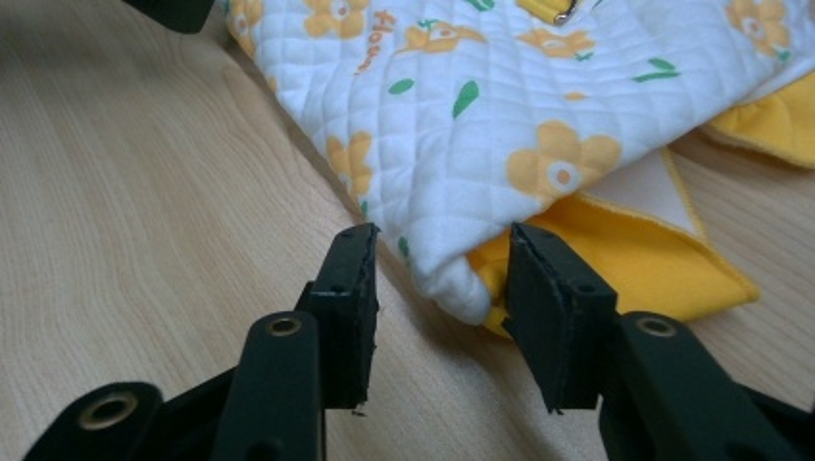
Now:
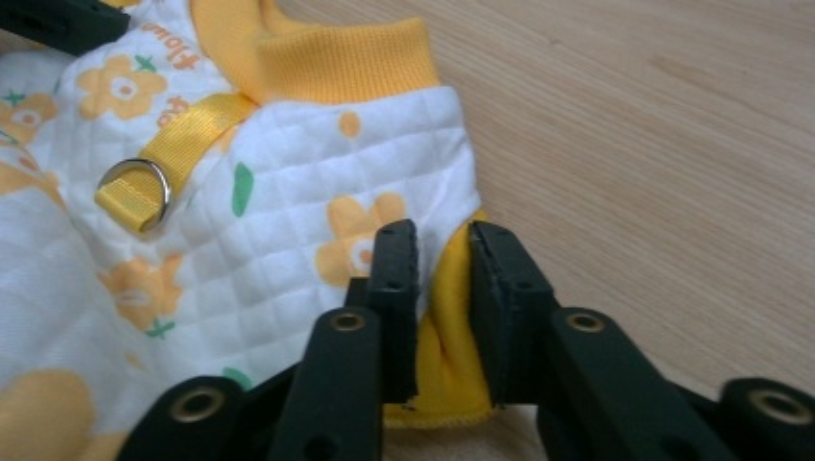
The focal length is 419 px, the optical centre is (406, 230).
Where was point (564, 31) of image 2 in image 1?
out of view
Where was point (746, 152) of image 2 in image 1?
out of view
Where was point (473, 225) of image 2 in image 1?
on the gripper
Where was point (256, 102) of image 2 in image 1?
out of view
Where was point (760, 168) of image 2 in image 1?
out of view
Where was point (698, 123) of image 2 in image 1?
out of view
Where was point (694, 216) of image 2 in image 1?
out of view
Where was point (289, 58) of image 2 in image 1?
out of view
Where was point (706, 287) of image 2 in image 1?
out of view
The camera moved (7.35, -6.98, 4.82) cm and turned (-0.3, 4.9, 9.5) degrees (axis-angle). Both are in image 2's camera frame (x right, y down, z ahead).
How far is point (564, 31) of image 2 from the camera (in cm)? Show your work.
Same point in image 1: out of view, so can't triangulate
Depth by eye ~ 16.1 cm
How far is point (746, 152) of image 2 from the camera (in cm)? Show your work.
Same point in image 1: out of view, so can't triangulate
Depth by eye ~ 12.6 cm
